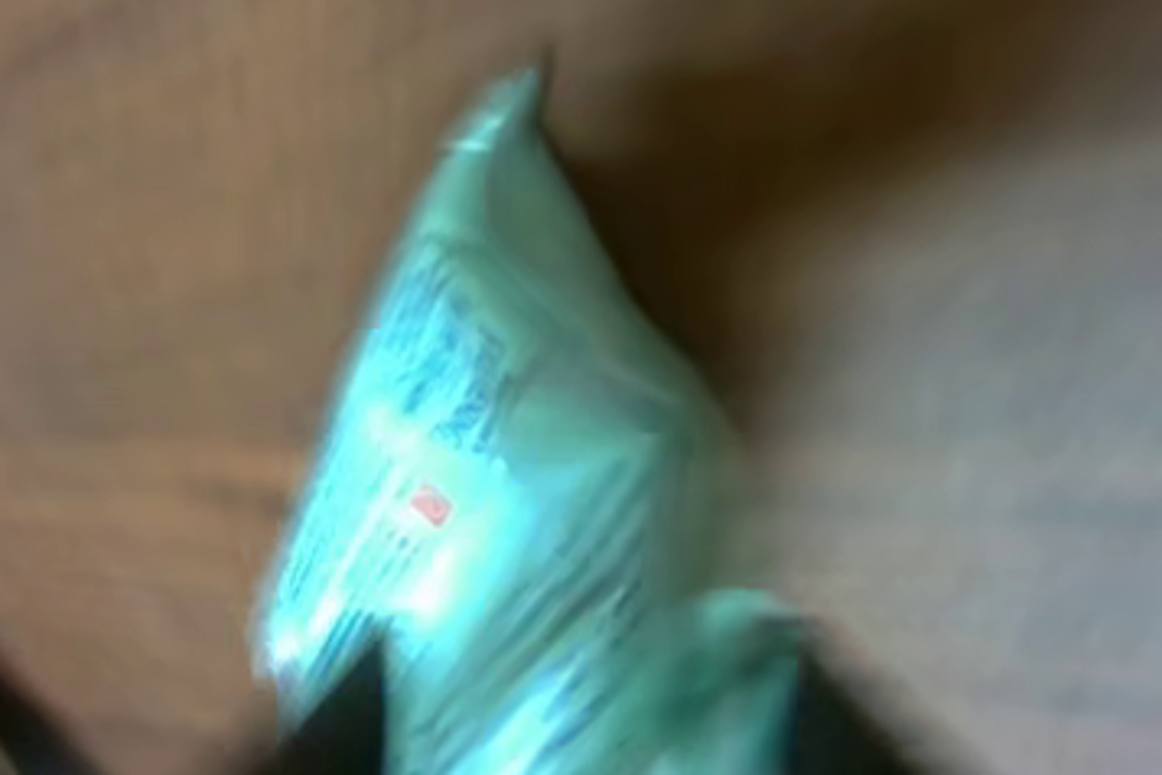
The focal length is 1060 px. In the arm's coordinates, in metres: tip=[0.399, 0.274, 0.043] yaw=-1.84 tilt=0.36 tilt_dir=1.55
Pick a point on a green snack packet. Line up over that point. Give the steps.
Green snack packet: pixel (499, 538)
Spot straight below the gripper: (606, 611)
Error right in the picture ≈ -0.011 m
Error up in the picture ≈ 0.005 m
Picture right, in the arm's axes = (cos(yaw), sin(yaw)) = (cos(-1.84), sin(-1.84)) = (-0.266, -0.964)
Picture up, in the arm's axes = (-sin(yaw), cos(yaw)) = (0.964, -0.266)
Move = error right × picture right + error up × picture up = -0.011 × (-0.266, -0.964) + 0.005 × (0.964, -0.266) = (0.008, 0.009) m
Target = tip + move = (0.399, 0.274) + (0.008, 0.009) = (0.407, 0.283) m
Distance to move = √(0.008² + 0.009²) = 0.012 m
Lined up before moving (within 0.02 m)? 0.012 < 0.02, so yes
